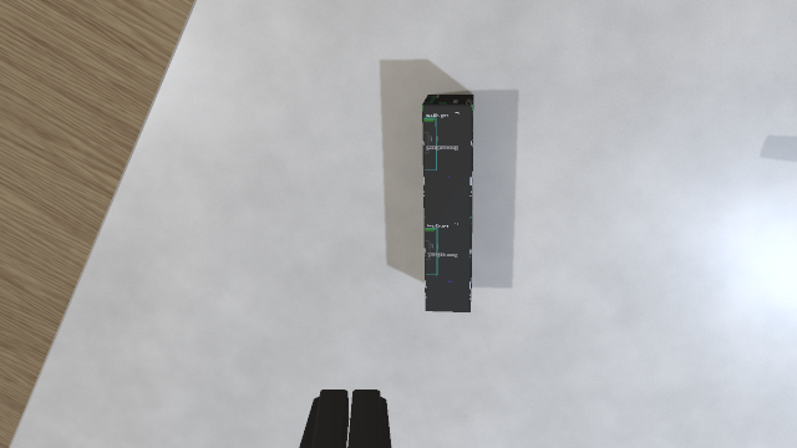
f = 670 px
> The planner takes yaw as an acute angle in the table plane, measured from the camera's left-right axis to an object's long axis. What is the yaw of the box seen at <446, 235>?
88°
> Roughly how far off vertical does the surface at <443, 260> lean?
90°
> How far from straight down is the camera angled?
20°
